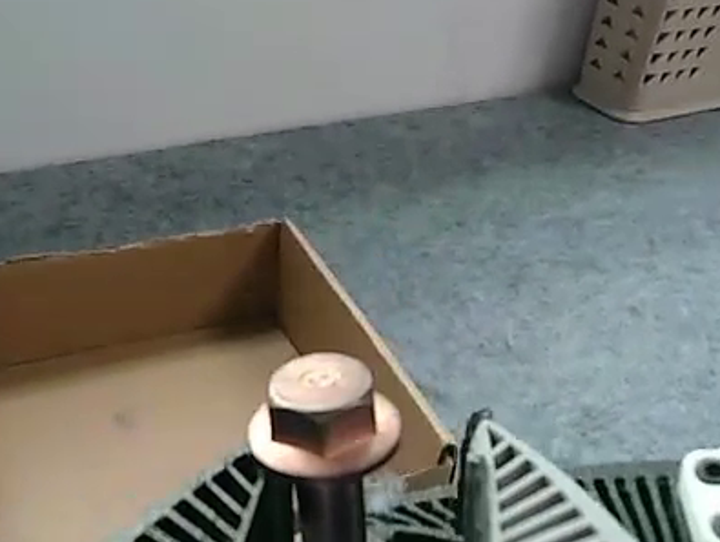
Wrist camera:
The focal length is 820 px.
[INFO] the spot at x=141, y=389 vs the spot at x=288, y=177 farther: The spot at x=288, y=177.
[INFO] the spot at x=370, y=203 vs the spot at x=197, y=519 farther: The spot at x=370, y=203.
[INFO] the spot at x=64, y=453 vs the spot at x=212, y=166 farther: The spot at x=212, y=166.
